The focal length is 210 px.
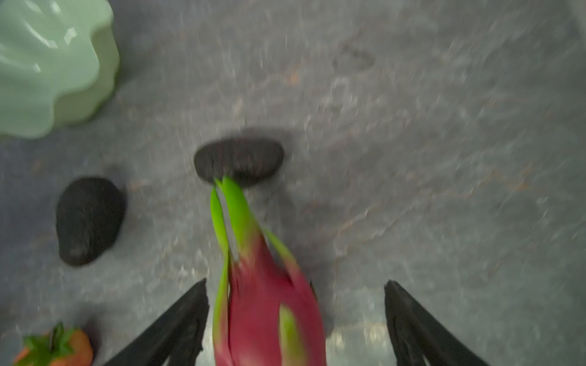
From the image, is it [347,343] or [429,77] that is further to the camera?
[429,77]

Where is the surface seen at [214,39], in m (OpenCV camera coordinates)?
(-0.112, -0.178, 0.283)

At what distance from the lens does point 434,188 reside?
207 mm

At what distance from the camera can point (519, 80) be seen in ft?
0.703

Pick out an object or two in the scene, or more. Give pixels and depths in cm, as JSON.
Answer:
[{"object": "magenta dragon fruit", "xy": [269, 313], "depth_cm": 13.8}, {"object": "pale green fruit bowl", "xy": [53, 63], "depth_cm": 31.0}]

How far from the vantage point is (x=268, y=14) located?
277mm

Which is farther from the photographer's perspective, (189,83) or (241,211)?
(189,83)

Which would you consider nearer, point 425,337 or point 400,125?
point 425,337

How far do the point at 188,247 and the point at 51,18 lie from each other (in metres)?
0.369

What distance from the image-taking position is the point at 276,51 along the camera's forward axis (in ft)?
0.867

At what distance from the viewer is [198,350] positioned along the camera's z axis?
8.7 cm

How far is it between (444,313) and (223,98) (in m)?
0.320

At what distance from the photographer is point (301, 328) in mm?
140

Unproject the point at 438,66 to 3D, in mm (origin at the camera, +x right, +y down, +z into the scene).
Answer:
(160, -115, 229)

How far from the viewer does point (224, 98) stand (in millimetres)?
263

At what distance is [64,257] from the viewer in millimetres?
214

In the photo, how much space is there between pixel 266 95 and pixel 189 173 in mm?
130

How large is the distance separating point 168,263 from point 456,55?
15.47 inches
